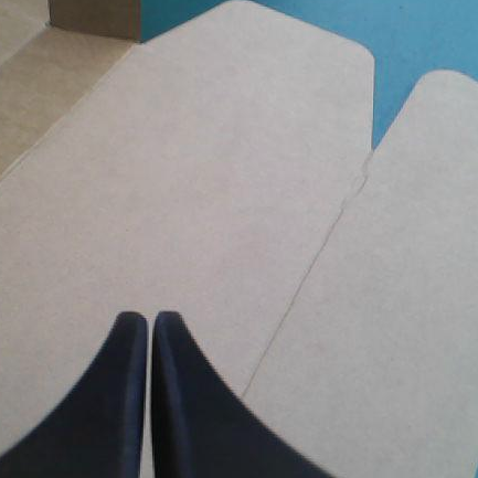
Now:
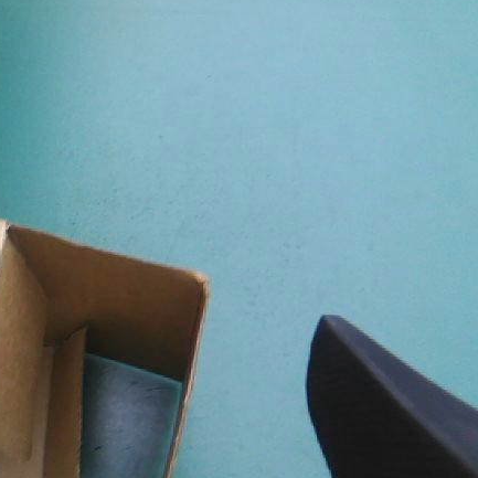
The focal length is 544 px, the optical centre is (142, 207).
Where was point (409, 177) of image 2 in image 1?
out of view
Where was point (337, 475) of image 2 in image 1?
on the gripper
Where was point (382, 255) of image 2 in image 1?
out of view
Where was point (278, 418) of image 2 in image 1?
out of view
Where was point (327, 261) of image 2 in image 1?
out of view
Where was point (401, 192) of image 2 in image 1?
out of view
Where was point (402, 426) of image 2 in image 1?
on the gripper
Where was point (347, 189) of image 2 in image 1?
out of view
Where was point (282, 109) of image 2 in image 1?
out of view
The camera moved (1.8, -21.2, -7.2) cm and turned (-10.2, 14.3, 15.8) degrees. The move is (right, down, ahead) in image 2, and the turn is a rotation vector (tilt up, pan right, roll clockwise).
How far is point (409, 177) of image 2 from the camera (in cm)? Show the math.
In image 1: out of view, so can't triangulate
Depth by eye ≈ 49.8 cm
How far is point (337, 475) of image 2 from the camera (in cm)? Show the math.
In image 1: it moves with the camera, so can't triangulate
Depth by eye ≈ 10.8 cm
